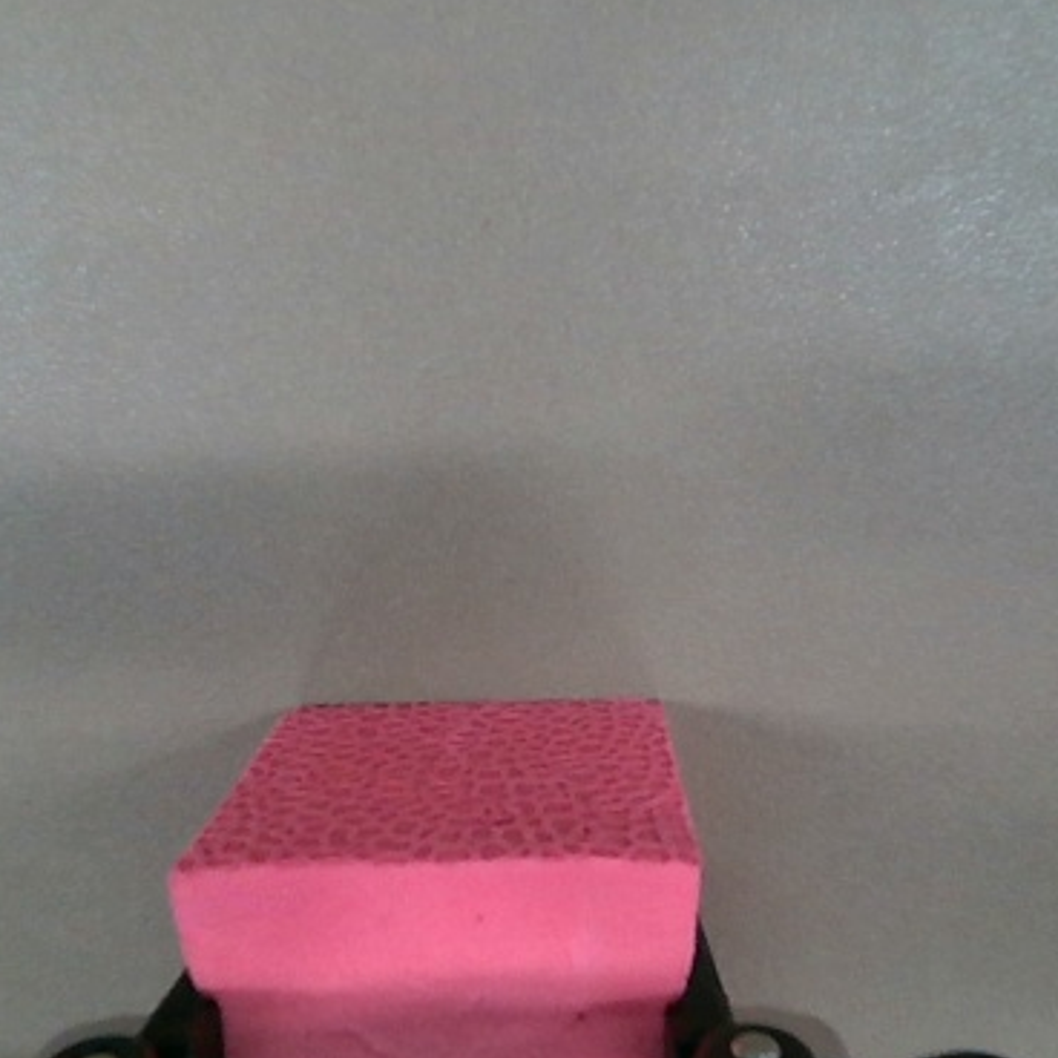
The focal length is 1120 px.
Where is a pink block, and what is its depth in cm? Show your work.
Location: (441, 898)
Endpoints: (188, 965), (688, 965)
Span in pixels = 688 - 188 = 500 px
Physical span ~ 5.4 cm
Distance from the camera = focal length * physical span / span in pixels = 1120 * 5.4 / 500 = 12.1 cm
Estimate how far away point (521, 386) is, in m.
0.17
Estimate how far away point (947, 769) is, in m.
0.18
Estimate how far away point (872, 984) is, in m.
0.18
